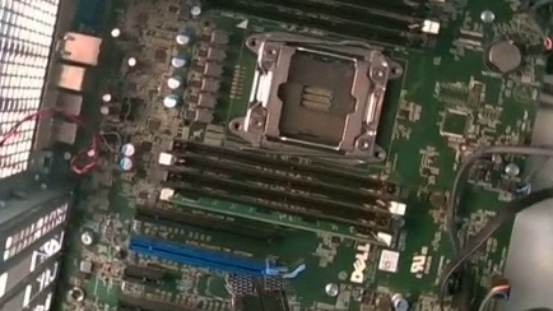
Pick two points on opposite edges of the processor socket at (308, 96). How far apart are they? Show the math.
Real size ≈ 8.5 cm
Edges: (252, 87), (382, 108)
Apparent size = √((382 - 252)² + (108 - 87)²) = 132 px
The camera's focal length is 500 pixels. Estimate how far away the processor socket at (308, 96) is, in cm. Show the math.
Depth = focal length · real size / apparent size = 500 · 8.5 / 132 = 32.2 cm
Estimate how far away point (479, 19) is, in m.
0.328
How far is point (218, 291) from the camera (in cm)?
33.3
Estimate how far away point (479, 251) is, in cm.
32.4
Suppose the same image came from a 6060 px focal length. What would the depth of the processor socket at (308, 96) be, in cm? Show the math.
Depth = focal length · real size / apparent size = 6060 · 8.5 / 132 = 390.2 cm
